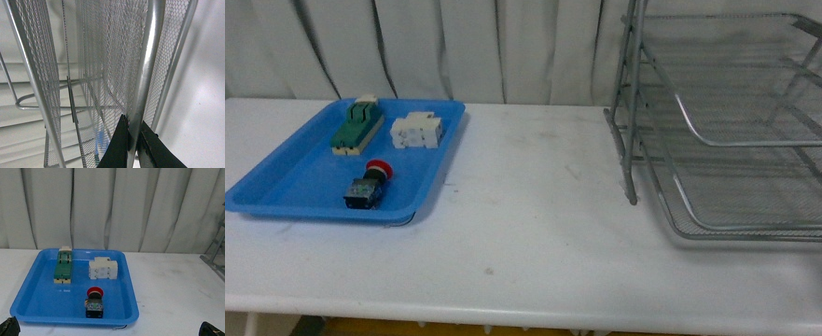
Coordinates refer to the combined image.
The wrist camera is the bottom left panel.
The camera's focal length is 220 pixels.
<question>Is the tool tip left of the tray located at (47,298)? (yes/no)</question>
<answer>No</answer>
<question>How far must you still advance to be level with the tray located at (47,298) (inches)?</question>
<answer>14.1in from the fingertips.</answer>
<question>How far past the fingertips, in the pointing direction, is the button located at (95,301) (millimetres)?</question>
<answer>Close to 308mm.</answer>
